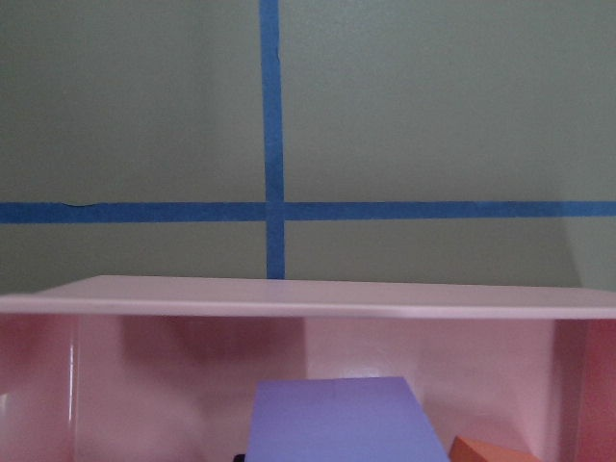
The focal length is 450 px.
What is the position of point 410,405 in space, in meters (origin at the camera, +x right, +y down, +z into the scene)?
(0.036, 0.061, 0.159)

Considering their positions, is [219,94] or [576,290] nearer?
[219,94]

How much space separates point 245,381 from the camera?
235 mm

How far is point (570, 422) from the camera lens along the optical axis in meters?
0.279

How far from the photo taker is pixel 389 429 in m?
0.145

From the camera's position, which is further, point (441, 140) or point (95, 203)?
point (441, 140)

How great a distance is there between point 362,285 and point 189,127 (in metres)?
0.119

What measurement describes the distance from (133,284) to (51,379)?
0.067 meters

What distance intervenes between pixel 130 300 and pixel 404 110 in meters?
0.173

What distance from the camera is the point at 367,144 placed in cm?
24.3

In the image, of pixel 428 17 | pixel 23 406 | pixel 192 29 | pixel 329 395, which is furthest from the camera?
pixel 428 17

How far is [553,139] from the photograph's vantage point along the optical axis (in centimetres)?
26.8

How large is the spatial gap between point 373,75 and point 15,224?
19.3 centimetres

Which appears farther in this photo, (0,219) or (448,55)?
(448,55)

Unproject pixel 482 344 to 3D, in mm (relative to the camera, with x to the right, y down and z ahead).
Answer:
(103, 65, 262)

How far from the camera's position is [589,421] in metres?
0.276

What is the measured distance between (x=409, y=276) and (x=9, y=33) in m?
0.231

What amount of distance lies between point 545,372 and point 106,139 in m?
0.281

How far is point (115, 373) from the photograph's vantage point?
0.222 m

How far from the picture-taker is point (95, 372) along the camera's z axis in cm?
22.0

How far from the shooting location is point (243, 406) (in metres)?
0.235

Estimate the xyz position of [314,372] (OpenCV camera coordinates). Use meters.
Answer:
(0.003, 0.076, 0.243)

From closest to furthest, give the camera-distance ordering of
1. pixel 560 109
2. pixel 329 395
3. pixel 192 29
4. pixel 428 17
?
pixel 329 395 < pixel 192 29 < pixel 428 17 < pixel 560 109
